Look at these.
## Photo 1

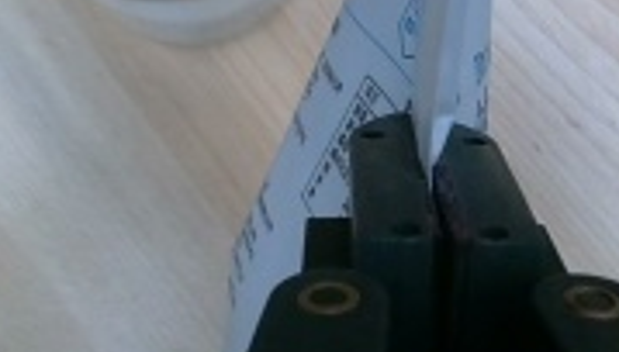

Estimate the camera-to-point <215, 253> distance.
About 263 mm
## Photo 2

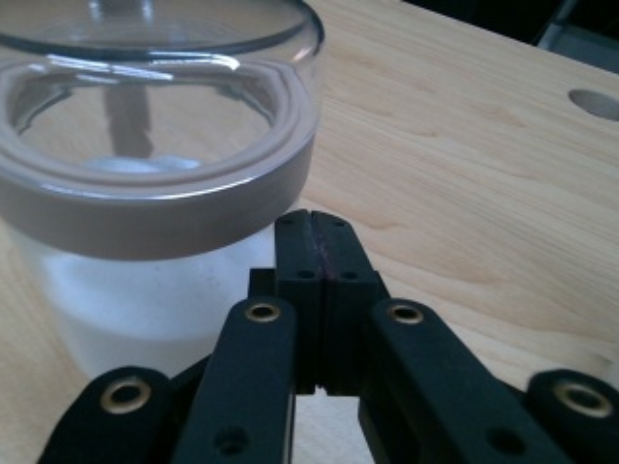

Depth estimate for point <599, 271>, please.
About 218 mm
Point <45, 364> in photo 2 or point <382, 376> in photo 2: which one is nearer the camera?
Point <382, 376> in photo 2
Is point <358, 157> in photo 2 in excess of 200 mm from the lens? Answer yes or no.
Yes
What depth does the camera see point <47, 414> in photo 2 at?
About 125 mm
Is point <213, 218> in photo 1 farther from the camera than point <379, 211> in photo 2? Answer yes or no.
Yes
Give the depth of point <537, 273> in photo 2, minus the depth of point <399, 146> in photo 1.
101 mm
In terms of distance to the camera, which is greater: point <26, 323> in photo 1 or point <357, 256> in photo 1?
Point <26, 323> in photo 1
